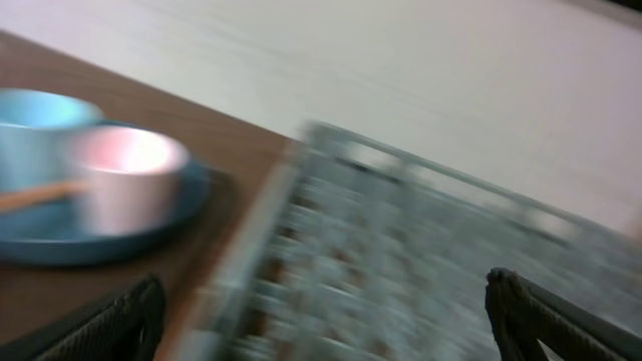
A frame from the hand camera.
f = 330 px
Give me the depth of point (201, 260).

Depth: 0.314 m.

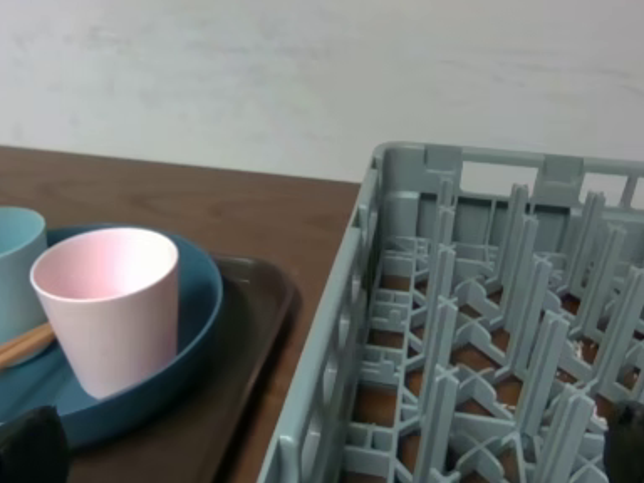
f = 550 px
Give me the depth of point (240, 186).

Depth: 0.612 m.

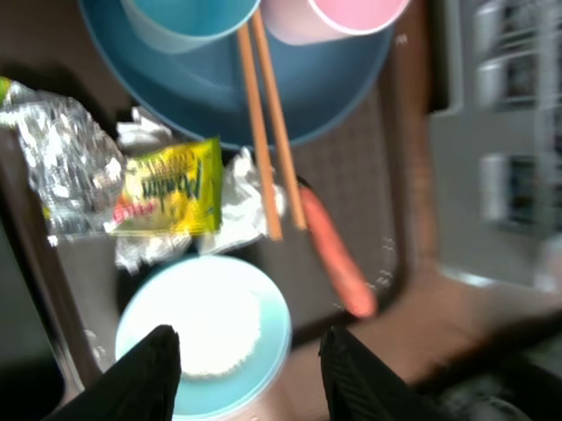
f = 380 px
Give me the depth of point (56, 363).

Depth: 0.259 m.

